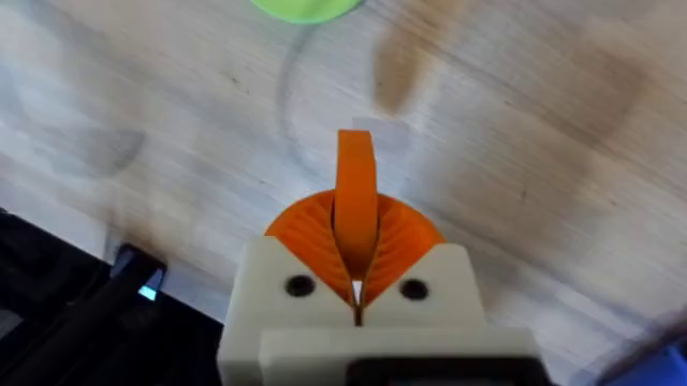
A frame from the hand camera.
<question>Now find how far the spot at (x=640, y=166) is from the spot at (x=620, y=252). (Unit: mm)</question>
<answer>Just about 64 millimeters.</answer>
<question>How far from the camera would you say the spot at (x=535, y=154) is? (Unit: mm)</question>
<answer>It's 242 millimeters away.</answer>
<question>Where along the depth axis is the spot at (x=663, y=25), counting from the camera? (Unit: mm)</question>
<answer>About 196 millimeters from the camera.</answer>
